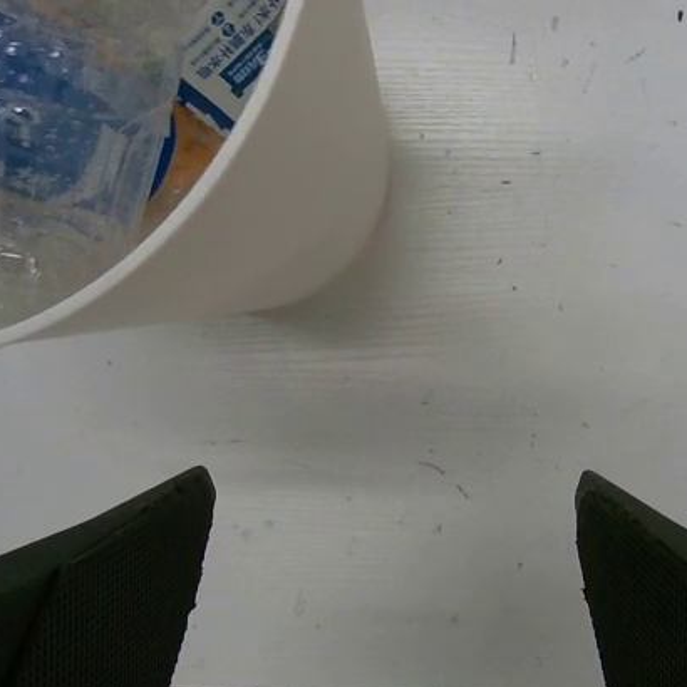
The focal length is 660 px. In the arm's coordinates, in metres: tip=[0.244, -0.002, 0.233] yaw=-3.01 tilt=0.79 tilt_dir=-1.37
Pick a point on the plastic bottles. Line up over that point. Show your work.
Plastic bottles: at (25, 126)
Going straight down, the gripper lands at: (438, 403)
Gap right in the image ≈ -0.127 m
Gap up in the image ≈ 0.103 m
Image right, in the arm's axes = (cos(yaw), sin(yaw)) = (cos(-3.01), sin(-3.01)) = (-0.991, -0.131)
Image up, in the arm's axes = (-sin(yaw), cos(yaw)) = (0.131, -0.991)
Move = gap right · image right + gap up · image up = -0.127 · (-0.991, -0.131) + 0.103 · (0.131, -0.991) = (0.139, -0.085) m
Target = tip + move = (0.244, -0.002) + (0.139, -0.085) = (0.383, -0.087) m
Distance to move = √(0.139² + (-0.085)²) = 0.163 m
Already lined up (within 0.02 m)? 0.163 ≥ 0.02, so no
